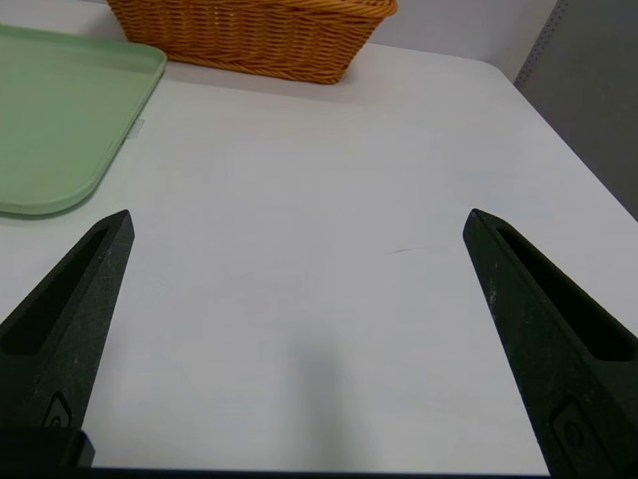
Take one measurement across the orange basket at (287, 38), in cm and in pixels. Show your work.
True span ≈ 23.5 cm
Opposite edges: (131, 41), (365, 41)
Span in the image = 365 - 131 = 234 px
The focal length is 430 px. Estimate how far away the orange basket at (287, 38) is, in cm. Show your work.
Distance from the camera = focal length · true span / span in the image = 430 · 23.5 / 234 = 43.2 cm
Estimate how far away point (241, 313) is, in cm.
22.3
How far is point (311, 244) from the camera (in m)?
0.27
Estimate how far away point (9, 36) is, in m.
0.43
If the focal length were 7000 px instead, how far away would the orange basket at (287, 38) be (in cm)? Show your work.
Distance from the camera = focal length · true span / span in the image = 7000 · 23.5 / 234 = 703.0 cm
